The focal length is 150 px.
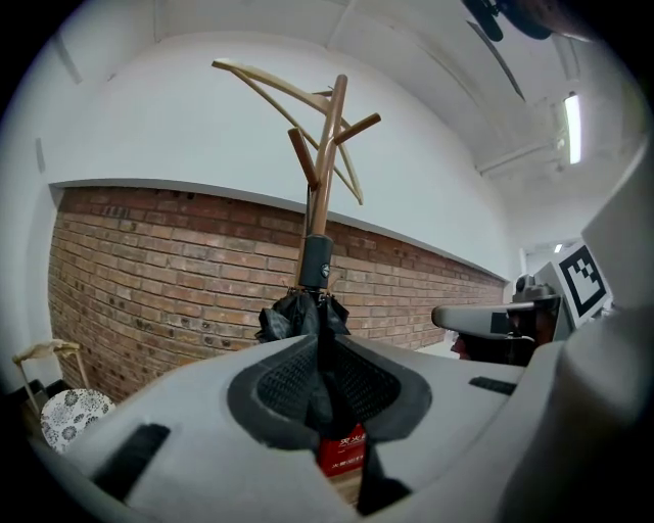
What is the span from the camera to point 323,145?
0.749ft

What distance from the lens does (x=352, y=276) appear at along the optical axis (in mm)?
739

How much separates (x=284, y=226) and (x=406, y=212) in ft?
1.99

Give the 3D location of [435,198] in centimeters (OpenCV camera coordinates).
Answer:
(71.0, -41.2, 85.7)

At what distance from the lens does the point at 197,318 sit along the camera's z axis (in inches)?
19.18

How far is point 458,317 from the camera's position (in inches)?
4.83

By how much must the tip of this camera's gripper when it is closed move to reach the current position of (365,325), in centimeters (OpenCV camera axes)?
(18.4, 28.0, 64.1)

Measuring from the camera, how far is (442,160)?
0.98 metres

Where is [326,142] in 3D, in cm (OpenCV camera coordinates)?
(-0.3, -20.5, 22.8)

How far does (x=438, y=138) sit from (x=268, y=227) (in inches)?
66.85

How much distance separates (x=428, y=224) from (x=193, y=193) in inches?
47.19

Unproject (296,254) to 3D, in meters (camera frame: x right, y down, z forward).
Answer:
(-0.134, -0.026, 0.649)

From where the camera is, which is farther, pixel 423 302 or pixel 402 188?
pixel 423 302

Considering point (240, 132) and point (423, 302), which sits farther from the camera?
point (423, 302)

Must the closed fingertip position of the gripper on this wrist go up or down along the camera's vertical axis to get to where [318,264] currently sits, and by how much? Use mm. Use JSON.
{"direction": "up", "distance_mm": 50}

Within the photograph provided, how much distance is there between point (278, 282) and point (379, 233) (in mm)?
539

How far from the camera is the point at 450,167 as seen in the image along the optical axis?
1020 mm

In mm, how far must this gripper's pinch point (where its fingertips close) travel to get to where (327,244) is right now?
92

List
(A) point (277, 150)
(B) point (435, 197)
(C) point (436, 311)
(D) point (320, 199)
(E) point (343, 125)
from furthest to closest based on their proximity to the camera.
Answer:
(B) point (435, 197) > (A) point (277, 150) > (E) point (343, 125) > (D) point (320, 199) > (C) point (436, 311)

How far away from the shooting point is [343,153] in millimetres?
334

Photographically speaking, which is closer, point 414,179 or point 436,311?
point 436,311

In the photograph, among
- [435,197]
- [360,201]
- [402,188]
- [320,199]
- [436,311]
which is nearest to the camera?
[436,311]

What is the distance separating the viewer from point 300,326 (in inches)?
5.14

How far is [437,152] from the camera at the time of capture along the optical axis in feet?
3.18

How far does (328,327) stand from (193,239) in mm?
668

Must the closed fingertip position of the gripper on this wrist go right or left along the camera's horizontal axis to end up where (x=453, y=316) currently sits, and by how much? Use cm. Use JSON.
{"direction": "right", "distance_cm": 11.9}

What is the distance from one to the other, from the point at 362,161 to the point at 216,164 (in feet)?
2.05
